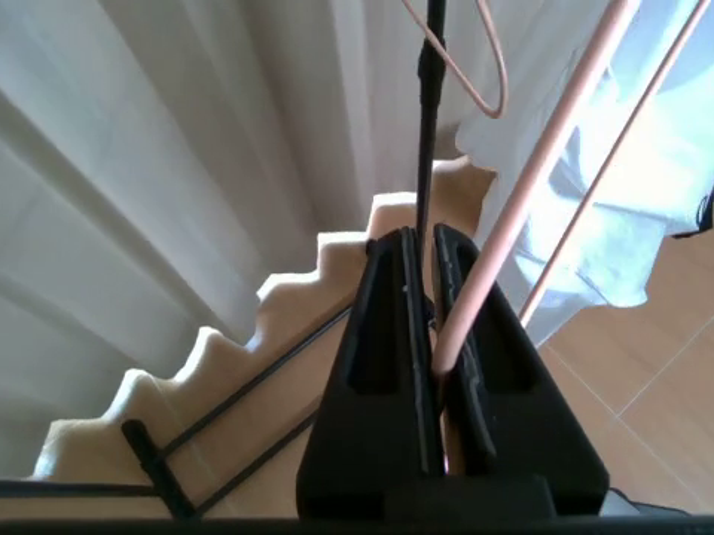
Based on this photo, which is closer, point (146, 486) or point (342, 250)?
point (146, 486)

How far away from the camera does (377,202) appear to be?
1.327 metres

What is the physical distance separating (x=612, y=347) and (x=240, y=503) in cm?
98.0

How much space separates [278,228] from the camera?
3.645 feet

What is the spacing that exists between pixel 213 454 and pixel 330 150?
76.1 centimetres

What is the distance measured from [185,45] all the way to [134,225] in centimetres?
26.5

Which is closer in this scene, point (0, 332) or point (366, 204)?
point (0, 332)

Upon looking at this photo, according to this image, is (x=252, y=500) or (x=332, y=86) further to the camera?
(x=252, y=500)

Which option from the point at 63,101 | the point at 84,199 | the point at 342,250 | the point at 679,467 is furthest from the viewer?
the point at 342,250

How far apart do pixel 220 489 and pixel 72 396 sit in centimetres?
38.1

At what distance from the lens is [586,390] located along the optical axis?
3.792 feet

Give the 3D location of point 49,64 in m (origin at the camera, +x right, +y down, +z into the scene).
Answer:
(-0.312, -0.208, 0.511)

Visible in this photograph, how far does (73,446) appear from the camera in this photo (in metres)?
1.207

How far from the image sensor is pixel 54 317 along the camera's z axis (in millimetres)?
839

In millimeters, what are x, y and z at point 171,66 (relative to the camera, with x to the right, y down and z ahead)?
(-232, -254, 623)

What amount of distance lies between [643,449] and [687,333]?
333 mm

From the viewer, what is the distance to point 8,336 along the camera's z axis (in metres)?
0.807

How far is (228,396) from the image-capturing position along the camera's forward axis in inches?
48.11

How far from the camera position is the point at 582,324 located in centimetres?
122.9

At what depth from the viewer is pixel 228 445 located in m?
1.175

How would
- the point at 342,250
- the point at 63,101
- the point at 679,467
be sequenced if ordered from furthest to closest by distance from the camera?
the point at 342,250 > the point at 679,467 > the point at 63,101

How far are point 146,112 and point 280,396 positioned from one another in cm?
77.2

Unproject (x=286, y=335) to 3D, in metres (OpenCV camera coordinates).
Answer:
(-0.181, 0.176, 1.278)
